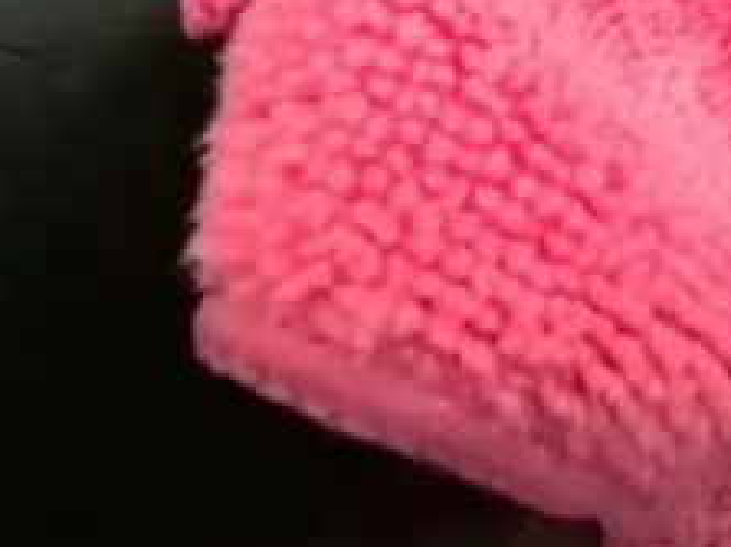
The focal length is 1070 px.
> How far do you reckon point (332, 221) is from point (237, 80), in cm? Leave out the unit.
1.2
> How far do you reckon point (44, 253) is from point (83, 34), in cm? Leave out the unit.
1.8
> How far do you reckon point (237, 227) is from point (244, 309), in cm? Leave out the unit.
0.6
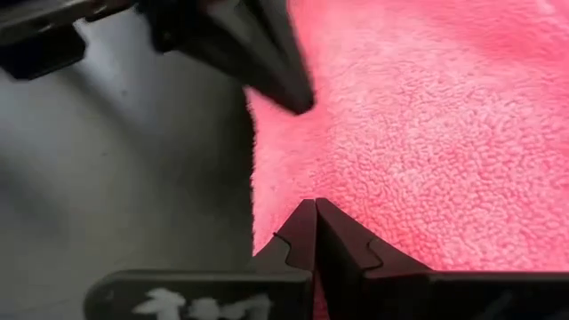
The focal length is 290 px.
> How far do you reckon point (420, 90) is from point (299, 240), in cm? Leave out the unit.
8.8
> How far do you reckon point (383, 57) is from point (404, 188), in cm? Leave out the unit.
6.3
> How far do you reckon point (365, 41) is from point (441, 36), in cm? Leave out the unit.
3.3
